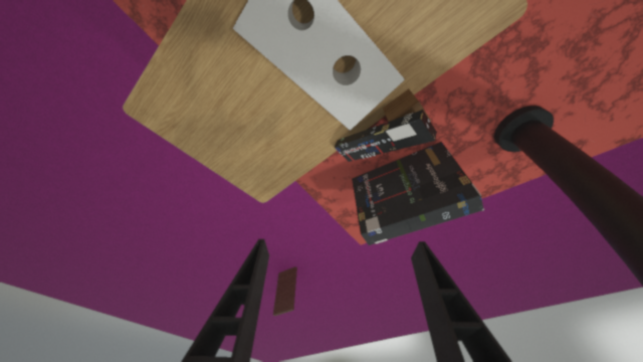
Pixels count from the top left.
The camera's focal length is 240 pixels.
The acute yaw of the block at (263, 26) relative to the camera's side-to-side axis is 42°.
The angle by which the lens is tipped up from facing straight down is 41°.
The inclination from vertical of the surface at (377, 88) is 90°.
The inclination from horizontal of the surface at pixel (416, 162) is 90°.
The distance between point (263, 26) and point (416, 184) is 345 millimeters.
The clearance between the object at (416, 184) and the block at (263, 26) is 144 millimeters.
